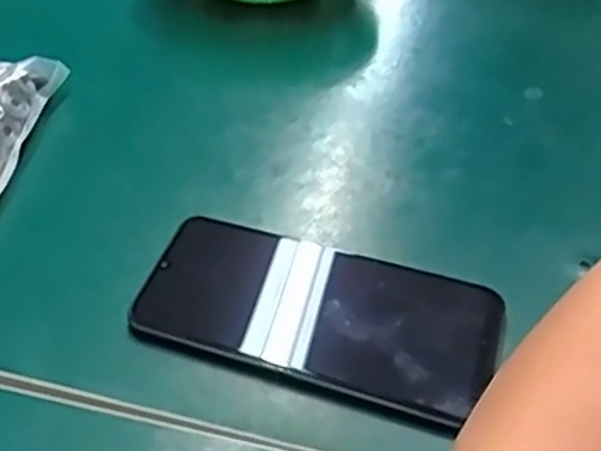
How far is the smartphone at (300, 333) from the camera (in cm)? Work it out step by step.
Opposite edges: (152, 269), (494, 373)
Physical span across the view ≈ 15.8 cm
Span in pixels = sqrt((494 - 152)^2 + (373 - 269)^2) = 357 px
Focal length ≈ 800 px
Distance from the camera = focal length * physical span / span in pixels = 800 * 15.8 / 357 = 35.4 cm
